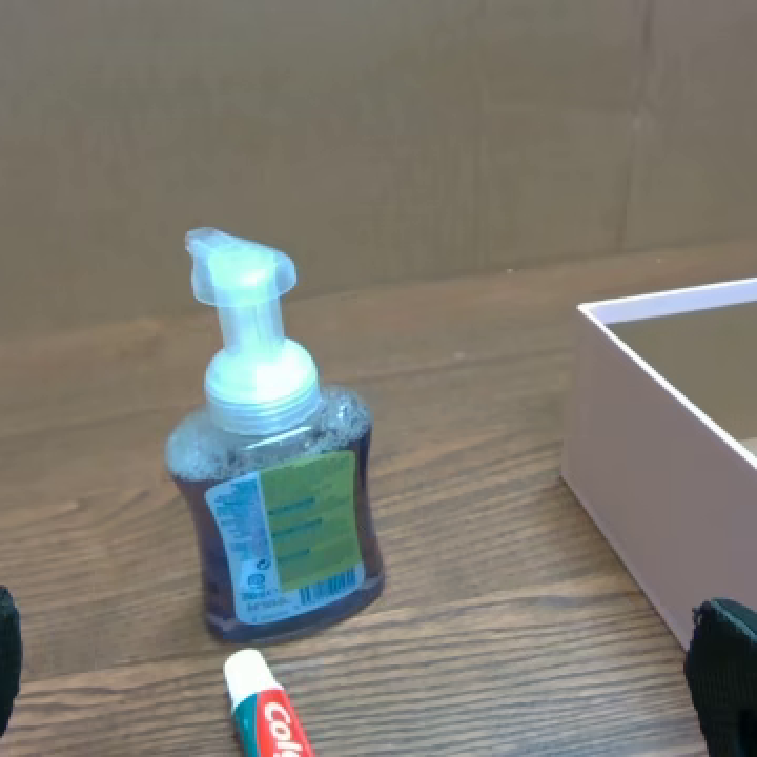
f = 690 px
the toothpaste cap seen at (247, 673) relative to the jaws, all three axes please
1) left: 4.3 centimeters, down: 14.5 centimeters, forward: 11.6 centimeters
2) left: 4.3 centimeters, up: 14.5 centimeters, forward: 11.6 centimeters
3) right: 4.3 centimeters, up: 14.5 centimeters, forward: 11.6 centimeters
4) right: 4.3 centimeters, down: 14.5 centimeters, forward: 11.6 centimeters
1)
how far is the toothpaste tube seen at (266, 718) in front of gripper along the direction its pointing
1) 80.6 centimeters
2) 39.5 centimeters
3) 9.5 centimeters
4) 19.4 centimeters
3)
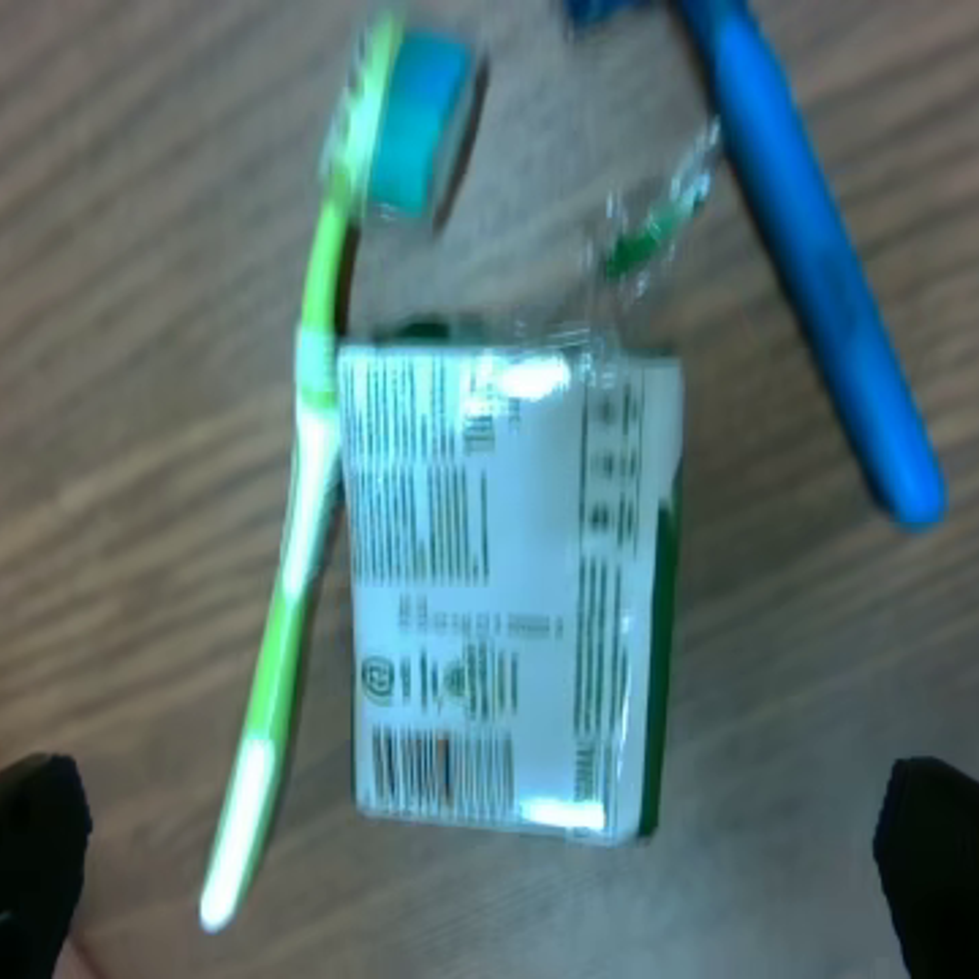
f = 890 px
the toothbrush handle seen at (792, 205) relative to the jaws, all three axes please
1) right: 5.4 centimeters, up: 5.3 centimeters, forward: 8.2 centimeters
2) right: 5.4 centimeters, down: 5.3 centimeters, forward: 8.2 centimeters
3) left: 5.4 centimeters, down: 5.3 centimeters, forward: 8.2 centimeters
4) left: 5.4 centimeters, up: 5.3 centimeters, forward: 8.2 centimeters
1)
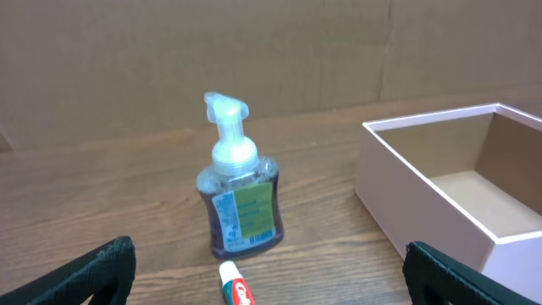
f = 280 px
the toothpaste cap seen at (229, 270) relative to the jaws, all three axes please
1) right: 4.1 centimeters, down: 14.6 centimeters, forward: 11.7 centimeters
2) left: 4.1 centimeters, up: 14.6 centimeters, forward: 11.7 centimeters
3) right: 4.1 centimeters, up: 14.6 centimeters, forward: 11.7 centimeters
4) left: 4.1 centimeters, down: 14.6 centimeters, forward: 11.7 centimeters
4)
